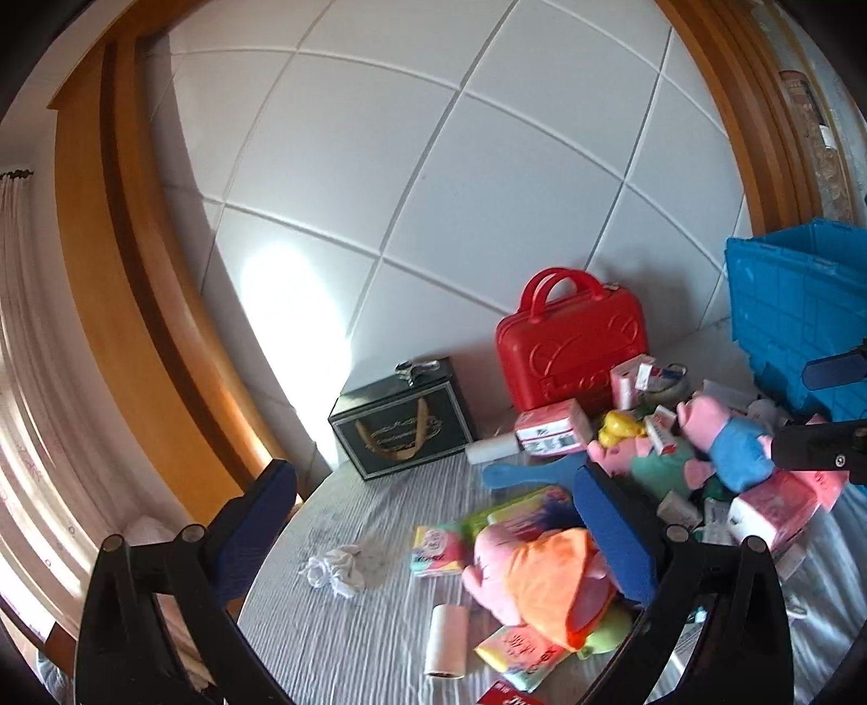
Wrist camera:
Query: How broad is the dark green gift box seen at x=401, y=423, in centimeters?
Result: The dark green gift box seen at x=401, y=423 has a width of 27.7cm.
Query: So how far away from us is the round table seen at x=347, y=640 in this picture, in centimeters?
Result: The distance between the lens and the round table seen at x=347, y=640 is 35.6cm.
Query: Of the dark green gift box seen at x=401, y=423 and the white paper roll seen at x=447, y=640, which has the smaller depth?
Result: Comparing how far the dark green gift box seen at x=401, y=423 and the white paper roll seen at x=447, y=640 are from the camera, the nearer is the white paper roll.
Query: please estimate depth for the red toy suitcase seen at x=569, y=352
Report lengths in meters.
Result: Looking through the camera, the red toy suitcase seen at x=569, y=352 is about 0.555m away.
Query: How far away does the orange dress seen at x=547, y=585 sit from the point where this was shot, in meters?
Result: From the viewpoint of this photo, the orange dress seen at x=547, y=585 is 0.252m away.
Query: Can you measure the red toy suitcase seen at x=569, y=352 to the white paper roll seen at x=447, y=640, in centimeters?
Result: Going straight from the red toy suitcase seen at x=569, y=352 to the white paper roll seen at x=447, y=640 covers 48.8cm.
